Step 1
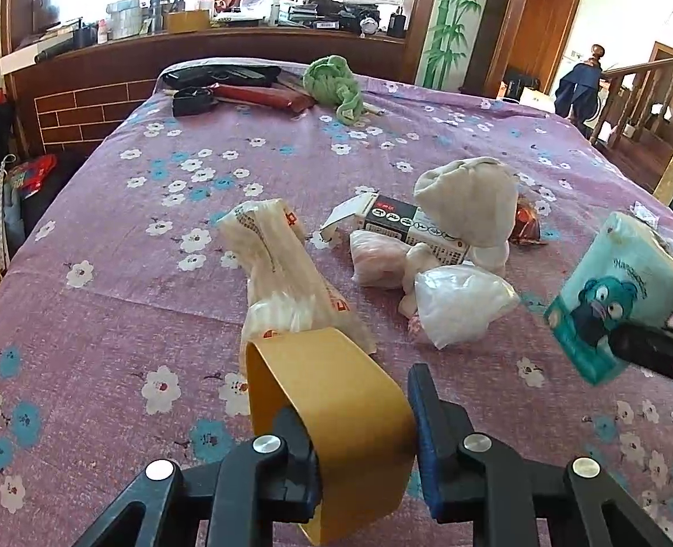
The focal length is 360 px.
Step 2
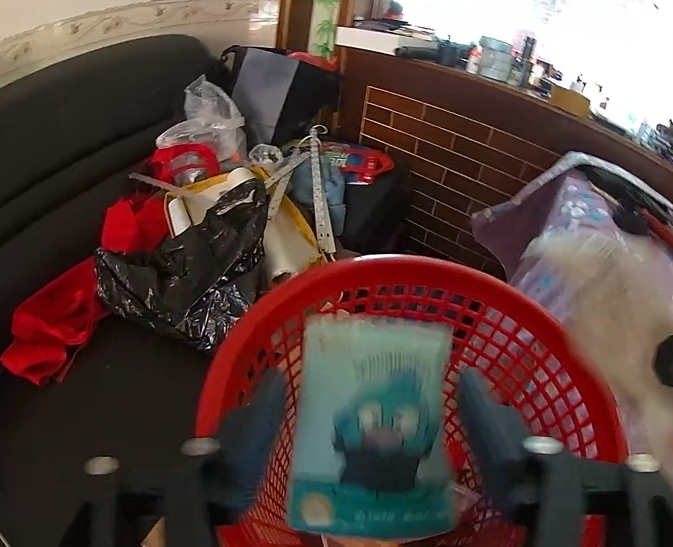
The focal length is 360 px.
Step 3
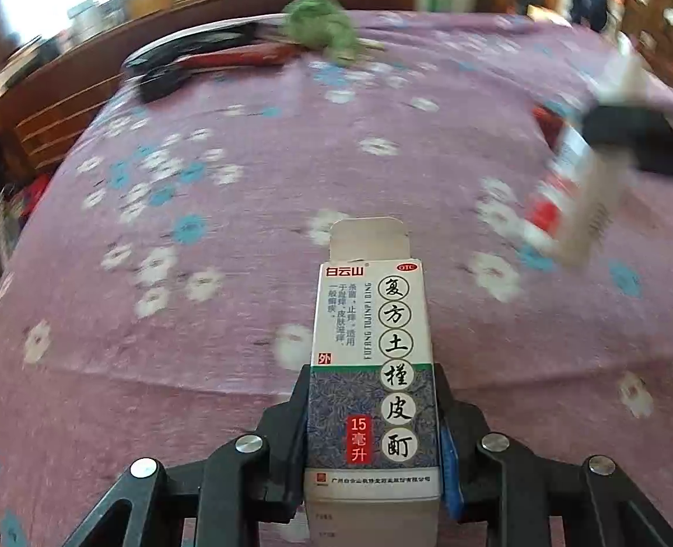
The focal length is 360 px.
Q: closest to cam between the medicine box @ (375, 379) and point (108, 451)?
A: medicine box @ (375, 379)
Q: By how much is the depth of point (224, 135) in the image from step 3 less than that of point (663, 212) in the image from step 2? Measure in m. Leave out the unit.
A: 0.160
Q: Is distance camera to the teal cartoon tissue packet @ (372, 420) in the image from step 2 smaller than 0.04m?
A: No
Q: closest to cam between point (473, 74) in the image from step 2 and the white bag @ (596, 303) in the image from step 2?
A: white bag @ (596, 303) in the image from step 2
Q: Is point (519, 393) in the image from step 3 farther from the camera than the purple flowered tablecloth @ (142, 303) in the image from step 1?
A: No
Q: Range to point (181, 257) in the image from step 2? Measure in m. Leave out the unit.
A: 0.559
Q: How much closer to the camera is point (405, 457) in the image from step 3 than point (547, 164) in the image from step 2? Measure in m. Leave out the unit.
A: 0.656
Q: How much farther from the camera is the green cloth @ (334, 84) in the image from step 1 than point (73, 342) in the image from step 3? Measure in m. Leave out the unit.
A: 0.323
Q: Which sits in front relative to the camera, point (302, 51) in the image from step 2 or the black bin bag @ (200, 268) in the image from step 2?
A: black bin bag @ (200, 268) in the image from step 2
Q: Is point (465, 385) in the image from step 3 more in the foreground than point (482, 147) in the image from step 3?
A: Yes
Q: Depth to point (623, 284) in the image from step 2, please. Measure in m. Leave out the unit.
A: 0.282
